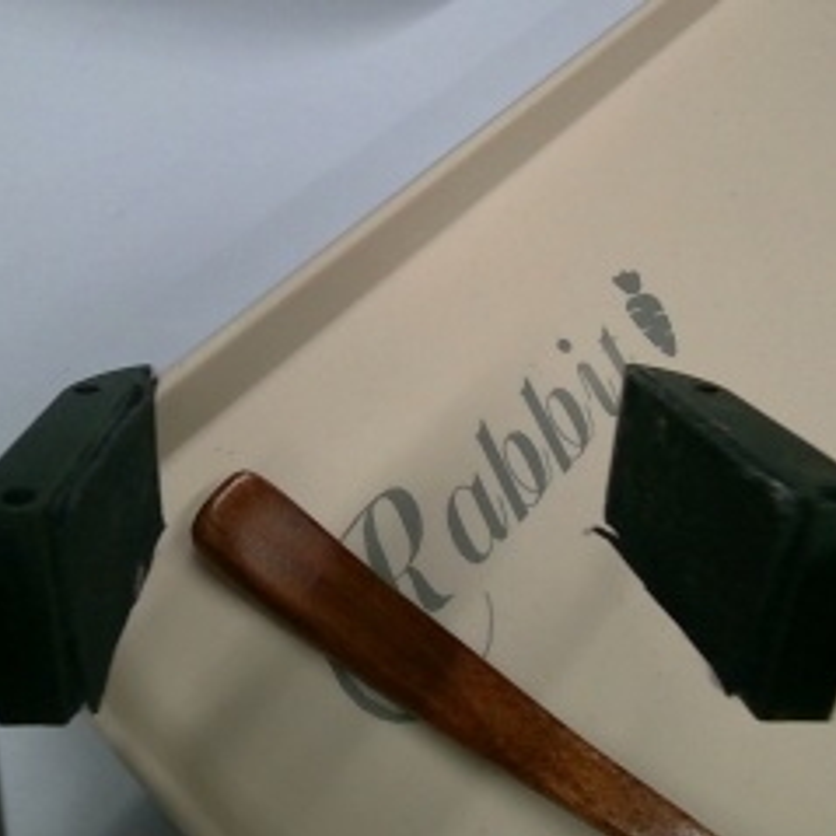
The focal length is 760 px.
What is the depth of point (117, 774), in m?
0.110
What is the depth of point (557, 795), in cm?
11.6
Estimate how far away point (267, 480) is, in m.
0.127
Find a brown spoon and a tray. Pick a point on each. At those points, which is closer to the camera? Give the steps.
Brown spoon: pixel (260, 536), depth ≈ 12.0 cm
Tray: pixel (781, 166), depth ≈ 17.8 cm
Depths: 12.0 < 17.8
Closer: brown spoon
